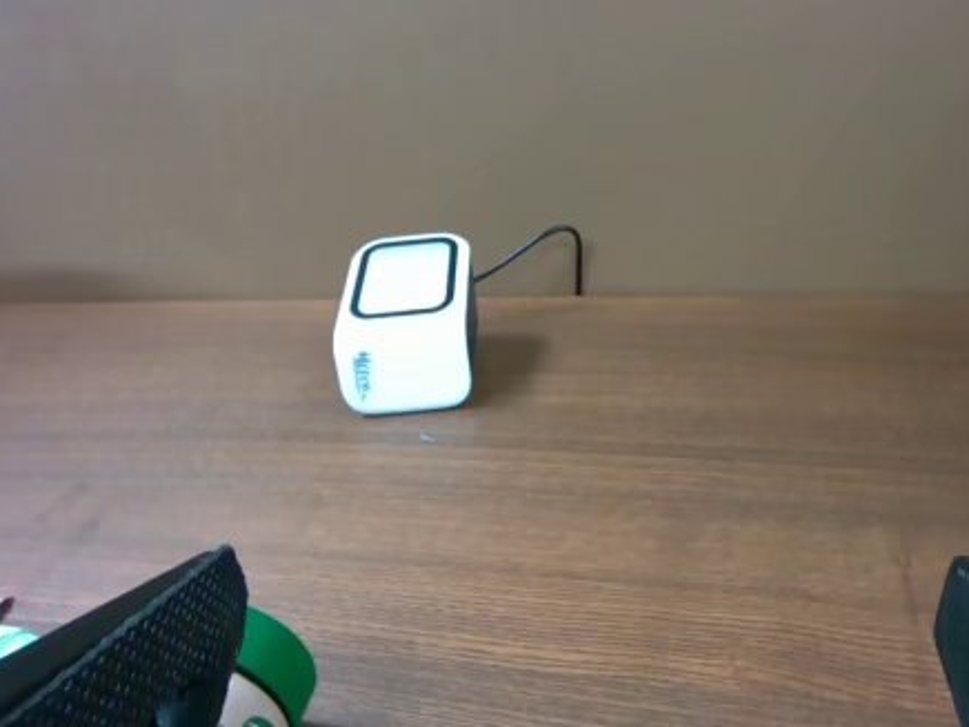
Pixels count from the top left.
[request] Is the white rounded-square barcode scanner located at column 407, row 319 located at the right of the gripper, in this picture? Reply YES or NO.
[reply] NO.
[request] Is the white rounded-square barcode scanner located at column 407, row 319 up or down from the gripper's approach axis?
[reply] Down.
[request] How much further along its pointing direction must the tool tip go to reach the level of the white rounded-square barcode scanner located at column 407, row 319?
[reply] 36.9 cm.
